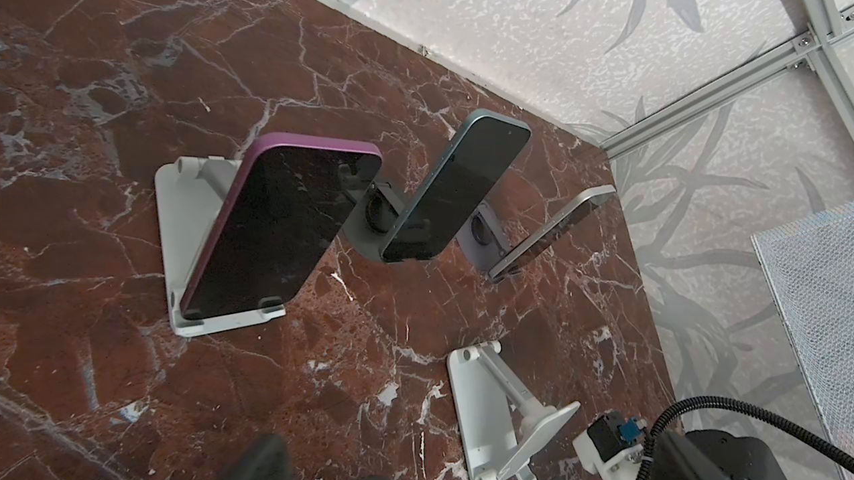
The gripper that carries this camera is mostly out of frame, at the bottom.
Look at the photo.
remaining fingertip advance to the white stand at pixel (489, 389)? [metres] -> 0.256 m
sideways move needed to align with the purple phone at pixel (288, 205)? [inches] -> 3.7 in to the left
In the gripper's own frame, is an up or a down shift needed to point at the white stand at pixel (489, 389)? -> down
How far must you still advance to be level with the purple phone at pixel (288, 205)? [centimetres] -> 15.0 cm
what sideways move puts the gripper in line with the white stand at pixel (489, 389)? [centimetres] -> 2.1 cm to the right
